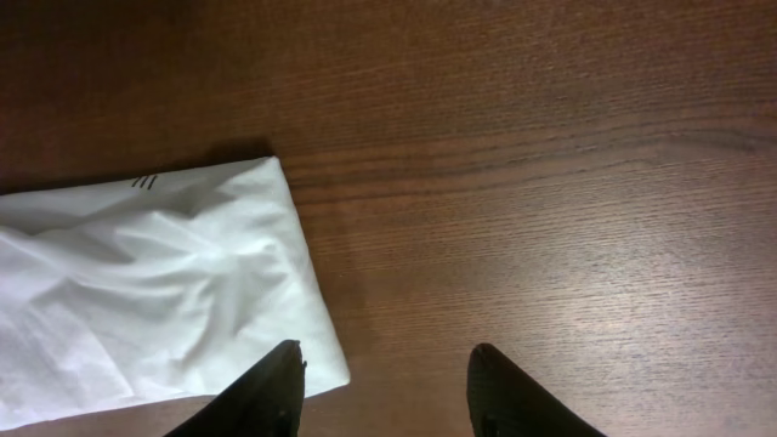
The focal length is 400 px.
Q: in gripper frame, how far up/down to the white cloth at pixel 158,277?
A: down 6.2 centimeters
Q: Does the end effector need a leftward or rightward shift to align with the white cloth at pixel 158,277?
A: left
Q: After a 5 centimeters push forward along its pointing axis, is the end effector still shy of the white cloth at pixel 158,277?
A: yes
